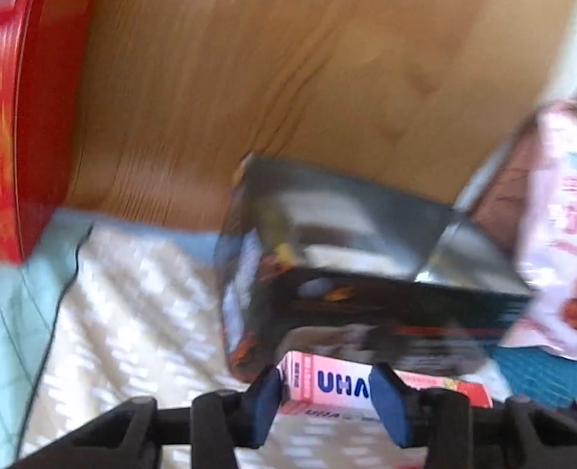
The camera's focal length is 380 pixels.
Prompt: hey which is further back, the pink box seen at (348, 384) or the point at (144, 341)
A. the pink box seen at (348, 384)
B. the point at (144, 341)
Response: B

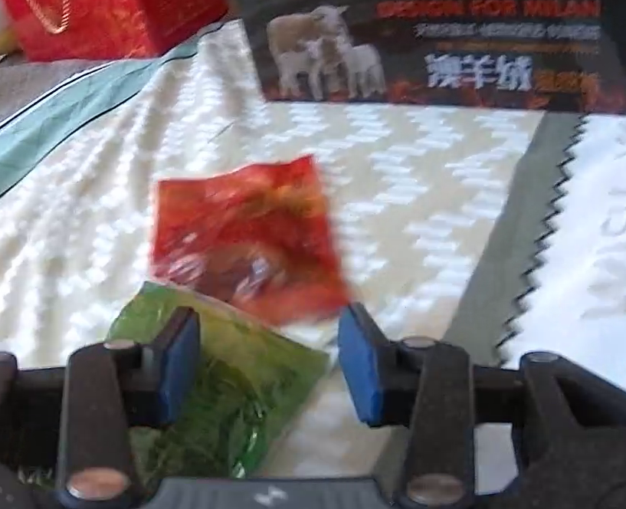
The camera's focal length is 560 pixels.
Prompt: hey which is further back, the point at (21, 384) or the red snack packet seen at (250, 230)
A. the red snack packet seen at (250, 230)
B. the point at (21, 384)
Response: A

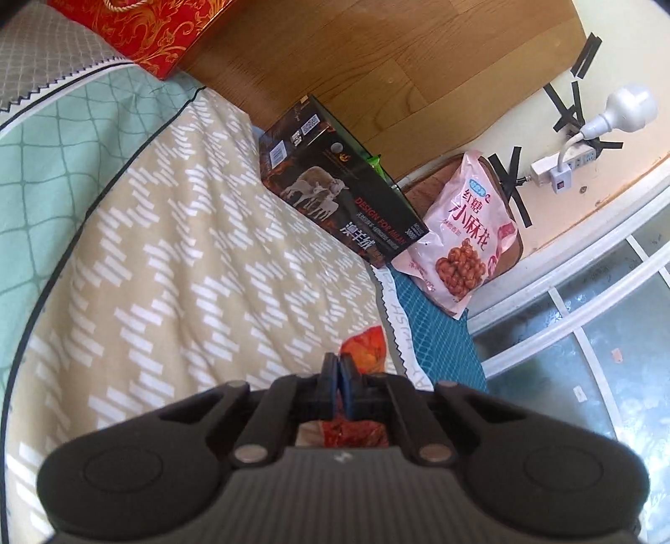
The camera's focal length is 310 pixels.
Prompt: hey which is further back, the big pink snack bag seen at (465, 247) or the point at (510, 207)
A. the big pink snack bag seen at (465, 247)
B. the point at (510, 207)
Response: B

